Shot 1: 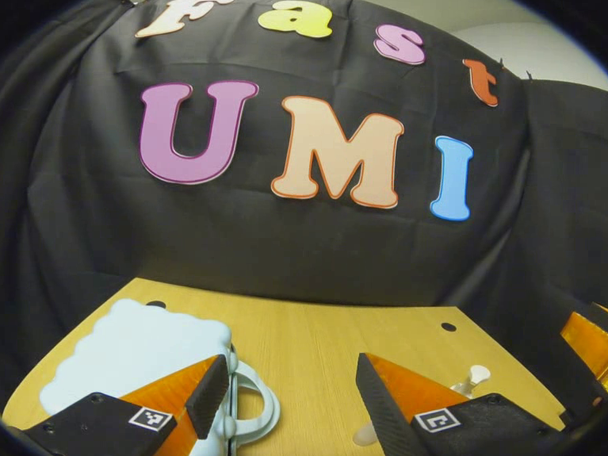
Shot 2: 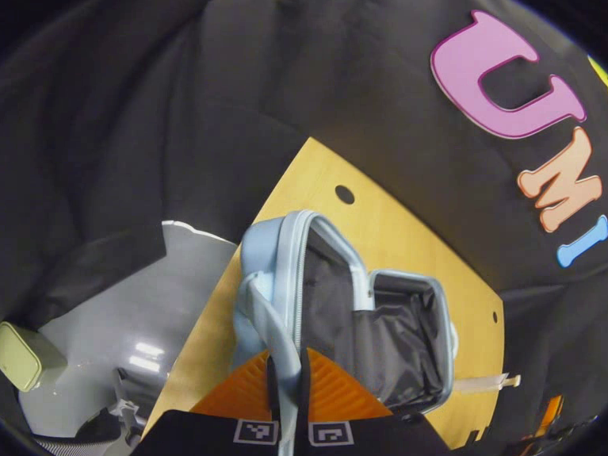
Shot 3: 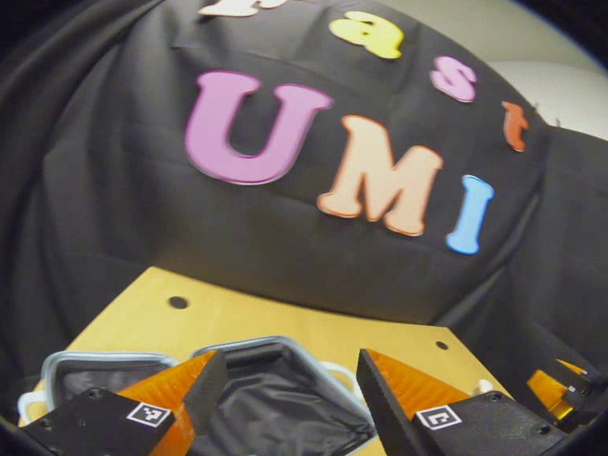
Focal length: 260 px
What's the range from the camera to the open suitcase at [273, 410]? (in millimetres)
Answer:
The z-distance from the camera to the open suitcase at [273, 410] is 305mm.
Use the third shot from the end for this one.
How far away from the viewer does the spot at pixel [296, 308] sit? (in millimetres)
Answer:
The distance from the camera to the spot at pixel [296, 308] comes out to 649mm.
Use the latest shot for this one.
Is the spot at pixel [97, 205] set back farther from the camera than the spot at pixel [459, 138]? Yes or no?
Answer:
no
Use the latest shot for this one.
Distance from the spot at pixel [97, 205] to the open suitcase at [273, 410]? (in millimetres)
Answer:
As the crow flies, the open suitcase at [273, 410] to the spot at pixel [97, 205] is 717mm.
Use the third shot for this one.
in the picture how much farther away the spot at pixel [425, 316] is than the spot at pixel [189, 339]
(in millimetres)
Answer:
The spot at pixel [425, 316] is more remote from the camera than the spot at pixel [189, 339] by 359mm.
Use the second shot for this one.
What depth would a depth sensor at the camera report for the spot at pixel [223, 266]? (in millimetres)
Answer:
The depth at the spot at pixel [223, 266] is 1009mm.
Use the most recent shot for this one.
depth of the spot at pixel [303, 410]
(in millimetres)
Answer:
The spot at pixel [303, 410] is at a depth of 314mm.
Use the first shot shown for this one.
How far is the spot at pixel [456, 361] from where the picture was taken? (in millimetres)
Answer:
From the lens, the spot at pixel [456, 361] is about 455mm away.
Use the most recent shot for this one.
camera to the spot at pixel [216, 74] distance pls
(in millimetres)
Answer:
The distance from the camera to the spot at pixel [216, 74] comes out to 484mm.
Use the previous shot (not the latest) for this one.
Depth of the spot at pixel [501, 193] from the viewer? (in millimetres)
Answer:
The distance from the camera to the spot at pixel [501, 193] comes out to 512mm.
